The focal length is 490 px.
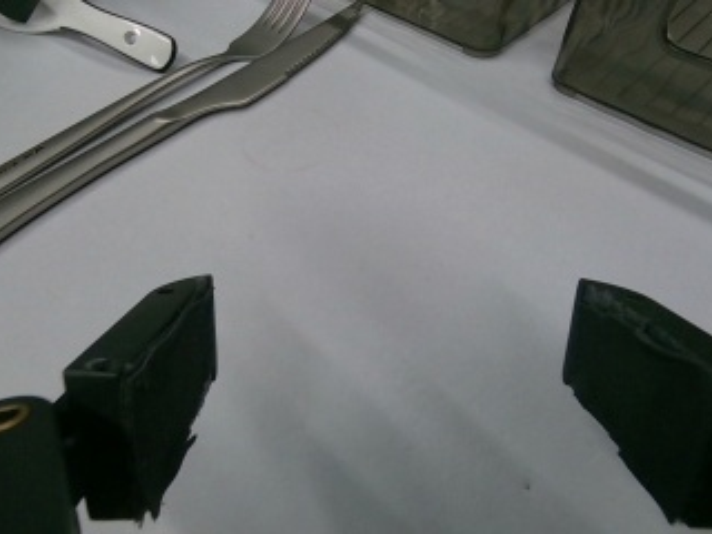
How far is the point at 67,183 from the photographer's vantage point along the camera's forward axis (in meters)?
0.176

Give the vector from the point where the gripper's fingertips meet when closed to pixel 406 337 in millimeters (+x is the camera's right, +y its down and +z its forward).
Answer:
(8, 13, 24)

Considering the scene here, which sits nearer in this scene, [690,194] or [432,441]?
[432,441]

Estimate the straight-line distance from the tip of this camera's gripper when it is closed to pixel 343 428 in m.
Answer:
0.036

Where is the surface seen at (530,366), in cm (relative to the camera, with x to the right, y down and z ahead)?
(4.7, 2.7, 13.1)

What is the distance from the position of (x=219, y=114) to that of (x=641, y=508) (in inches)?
7.62

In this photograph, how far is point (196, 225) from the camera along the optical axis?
0.540 feet

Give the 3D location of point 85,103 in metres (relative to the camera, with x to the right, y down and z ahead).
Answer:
(-0.120, -0.073, 0.210)

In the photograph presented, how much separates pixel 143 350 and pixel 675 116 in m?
0.200

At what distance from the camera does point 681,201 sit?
0.557 feet

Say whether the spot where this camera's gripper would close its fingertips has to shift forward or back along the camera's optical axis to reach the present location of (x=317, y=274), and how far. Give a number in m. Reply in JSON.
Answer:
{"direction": "forward", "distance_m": 0.038}

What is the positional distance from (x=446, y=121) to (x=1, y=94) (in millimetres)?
203

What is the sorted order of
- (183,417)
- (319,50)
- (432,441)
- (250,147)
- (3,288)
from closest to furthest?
1. (183,417)
2. (432,441)
3. (3,288)
4. (250,147)
5. (319,50)

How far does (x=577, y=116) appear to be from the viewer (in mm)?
197

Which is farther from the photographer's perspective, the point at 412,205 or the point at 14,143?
the point at 14,143

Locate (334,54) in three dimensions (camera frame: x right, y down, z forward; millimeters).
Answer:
(-10, -99, 225)

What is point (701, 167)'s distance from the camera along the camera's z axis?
17.9 cm

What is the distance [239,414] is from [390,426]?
39 millimetres

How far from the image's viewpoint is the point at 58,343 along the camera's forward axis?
0.138 meters

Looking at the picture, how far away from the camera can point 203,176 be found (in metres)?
0.179

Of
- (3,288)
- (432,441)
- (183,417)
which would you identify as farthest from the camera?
(3,288)

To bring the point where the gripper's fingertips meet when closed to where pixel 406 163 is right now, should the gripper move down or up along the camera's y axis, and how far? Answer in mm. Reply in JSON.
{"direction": "up", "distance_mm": 45}

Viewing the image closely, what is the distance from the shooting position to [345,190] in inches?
6.80

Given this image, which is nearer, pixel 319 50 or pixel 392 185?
pixel 392 185

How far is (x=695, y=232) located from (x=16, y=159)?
24.8 cm

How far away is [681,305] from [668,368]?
8.8 centimetres

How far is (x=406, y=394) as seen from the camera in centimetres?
12.7
